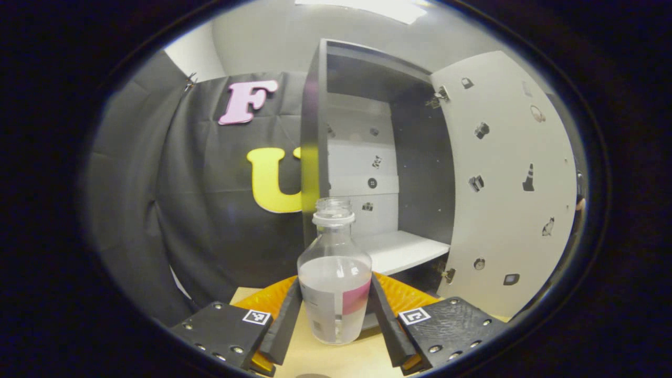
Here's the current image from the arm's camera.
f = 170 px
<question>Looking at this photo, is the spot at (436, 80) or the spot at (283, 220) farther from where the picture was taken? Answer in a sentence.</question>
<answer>Depth comparison of the spot at (436, 80) and the spot at (283, 220): the farther is the spot at (283, 220).</answer>
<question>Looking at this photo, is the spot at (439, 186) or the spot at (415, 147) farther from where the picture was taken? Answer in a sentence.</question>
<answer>Depth comparison of the spot at (439, 186) and the spot at (415, 147): the farther is the spot at (415, 147).</answer>
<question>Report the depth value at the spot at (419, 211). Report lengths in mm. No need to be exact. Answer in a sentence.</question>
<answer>From where the picture was taken, the spot at (419, 211) is about 545 mm away.</answer>
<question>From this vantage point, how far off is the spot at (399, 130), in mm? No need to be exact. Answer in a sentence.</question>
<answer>In this image, the depth of the spot at (399, 130) is roughly 623 mm.</answer>
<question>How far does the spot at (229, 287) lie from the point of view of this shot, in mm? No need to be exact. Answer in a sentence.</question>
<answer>The depth of the spot at (229, 287) is 592 mm.</answer>
